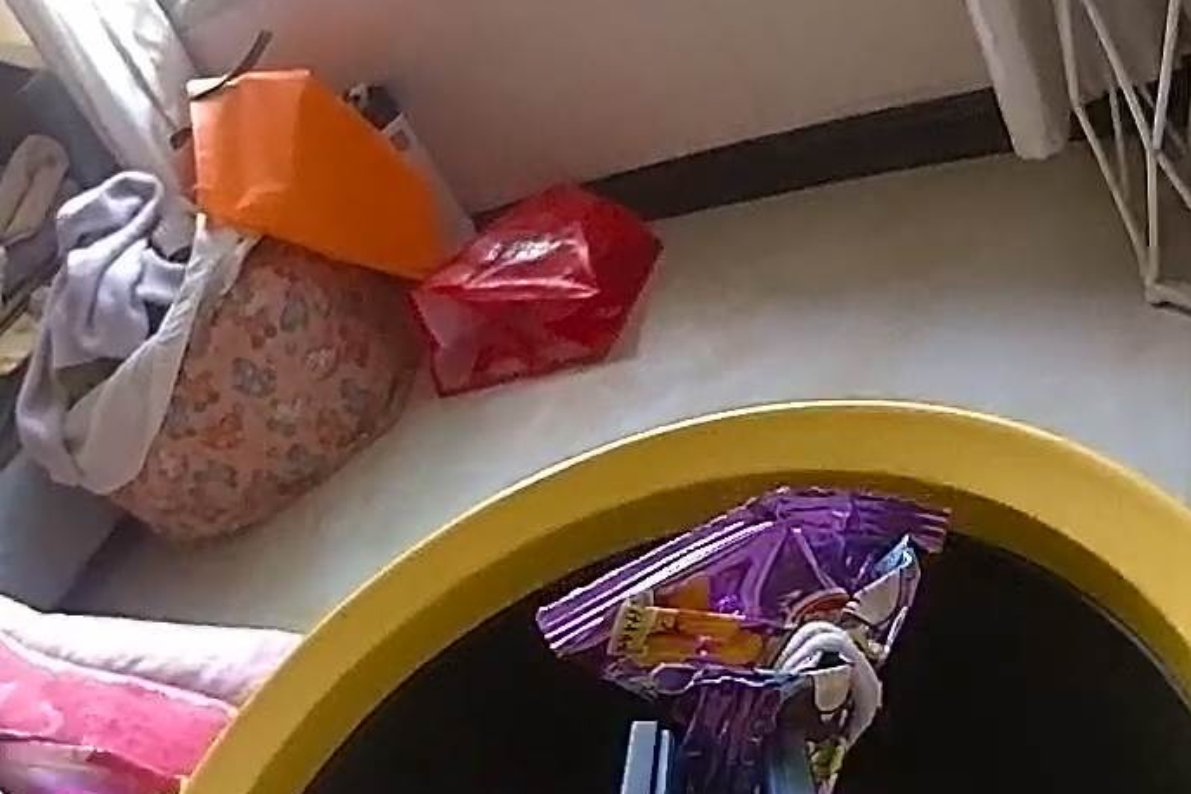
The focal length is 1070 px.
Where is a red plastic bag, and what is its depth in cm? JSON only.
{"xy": [543, 293], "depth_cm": 139.3}
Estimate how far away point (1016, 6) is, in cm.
90.8
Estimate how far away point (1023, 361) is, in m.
1.02
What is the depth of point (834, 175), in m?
1.43
